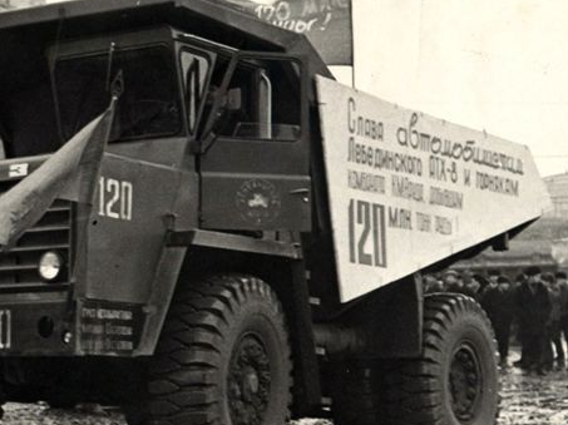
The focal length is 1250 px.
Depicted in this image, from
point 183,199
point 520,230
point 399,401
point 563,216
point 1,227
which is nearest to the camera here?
point 1,227

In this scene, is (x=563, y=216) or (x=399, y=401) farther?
(x=563, y=216)

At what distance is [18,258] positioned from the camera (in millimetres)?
6857

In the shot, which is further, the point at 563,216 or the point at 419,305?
the point at 563,216

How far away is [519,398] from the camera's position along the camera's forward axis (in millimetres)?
15723

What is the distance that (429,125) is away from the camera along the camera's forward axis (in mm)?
9674

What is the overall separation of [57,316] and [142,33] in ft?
6.75

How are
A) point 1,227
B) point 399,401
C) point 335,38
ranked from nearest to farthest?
point 1,227
point 399,401
point 335,38

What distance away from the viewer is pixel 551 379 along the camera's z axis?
19.9m

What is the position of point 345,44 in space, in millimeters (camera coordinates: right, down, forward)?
(724, -1983, 14799)

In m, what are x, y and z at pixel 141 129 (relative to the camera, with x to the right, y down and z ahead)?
(-0.89, -0.52, 7.80)

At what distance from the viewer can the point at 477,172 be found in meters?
10.4

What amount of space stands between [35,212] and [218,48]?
2.19m

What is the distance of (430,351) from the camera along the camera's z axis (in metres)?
9.34

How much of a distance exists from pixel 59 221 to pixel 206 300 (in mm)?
1054

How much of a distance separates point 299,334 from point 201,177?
4.30 ft

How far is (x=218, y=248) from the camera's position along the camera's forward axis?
7617 mm

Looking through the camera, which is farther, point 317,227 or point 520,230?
point 520,230

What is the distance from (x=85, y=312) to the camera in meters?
6.56

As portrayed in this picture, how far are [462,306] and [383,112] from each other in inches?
71.9

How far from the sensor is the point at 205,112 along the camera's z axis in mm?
7871

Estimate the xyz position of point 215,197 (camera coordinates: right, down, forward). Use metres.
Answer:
(-0.43, -0.09, 7.74)

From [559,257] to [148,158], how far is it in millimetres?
39056
